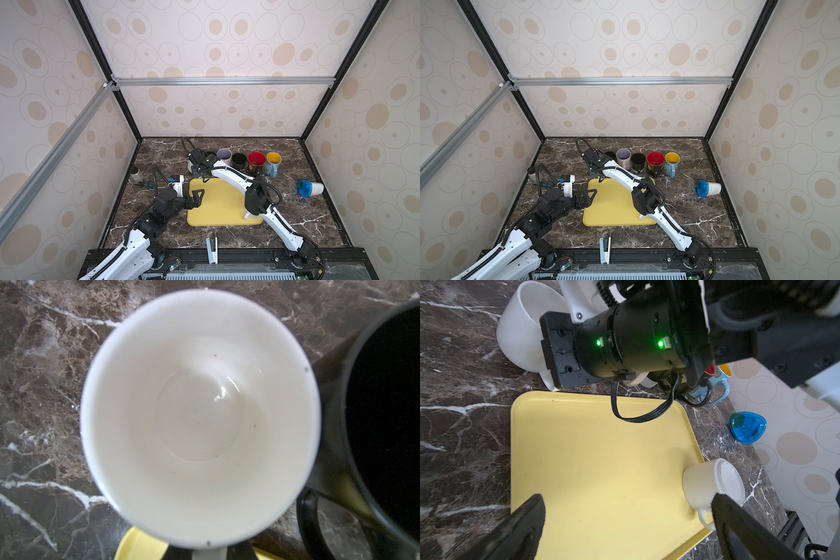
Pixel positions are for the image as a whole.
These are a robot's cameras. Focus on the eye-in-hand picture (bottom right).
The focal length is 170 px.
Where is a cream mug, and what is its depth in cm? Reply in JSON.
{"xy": [708, 484], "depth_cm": 30.0}
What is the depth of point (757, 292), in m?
0.070
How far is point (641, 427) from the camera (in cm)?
35.5
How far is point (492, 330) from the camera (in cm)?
27.2
